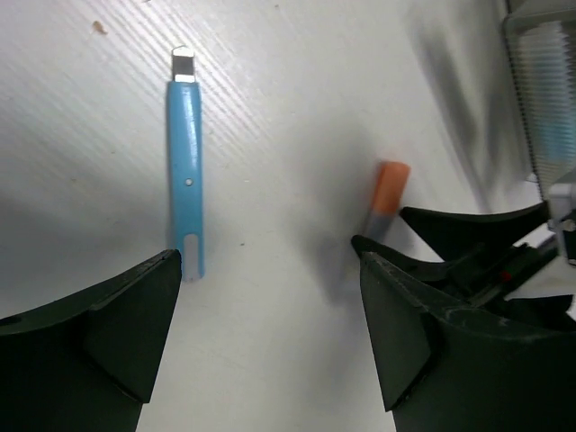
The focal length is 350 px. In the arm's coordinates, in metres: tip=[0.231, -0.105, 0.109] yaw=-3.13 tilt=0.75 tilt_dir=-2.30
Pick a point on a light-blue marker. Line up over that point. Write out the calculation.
Light-blue marker: at (184, 180)
Where the gripper would land: (199, 204)
Error right in the image ≈ -0.007 m
Error up in the image ≈ 0.016 m
Image right, in the arm's axes = (cos(yaw), sin(yaw)) = (cos(-3.13), sin(-3.13)) = (-1.000, -0.012)
Image up, in the arm's axes = (-sin(yaw), cos(yaw)) = (0.012, -1.000)
Move = error right · image right + error up · image up = -0.007 · (-1.000, -0.012) + 0.016 · (0.012, -1.000) = (0.007, -0.016) m
Target = tip + move = (0.231, -0.105) + (0.007, -0.016) = (0.238, -0.121) m
Length of the move = √(0.007² + (-0.016)²) = 0.017 m
Already lined up (within 0.02 m)? 0.017 < 0.02, so yes
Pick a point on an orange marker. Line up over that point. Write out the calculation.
Orange marker: at (388, 190)
Where the gripper would land: (199, 204)
Error right in the image ≈ 0.155 m
Error up in the image ≈ -0.011 m, ignoring height (the point only appears above the landing spot because of the viewpoint)
Image right, in the arm's axes = (cos(yaw), sin(yaw)) = (cos(-3.13), sin(-3.13)) = (-1.000, -0.012)
Image up, in the arm's axes = (-sin(yaw), cos(yaw)) = (0.012, -1.000)
Move = error right · image right + error up · image up = 0.155 · (-1.000, -0.012) + (-0.011) · (0.012, -1.000) = (-0.155, 0.009) m
Target = tip + move = (0.231, -0.105) + (-0.155, 0.009) = (0.076, -0.096) m
Length of the move = √((-0.155)² + 0.009²) = 0.155 m
Already lined up (within 0.02 m)? 0.155 ≥ 0.02, so no
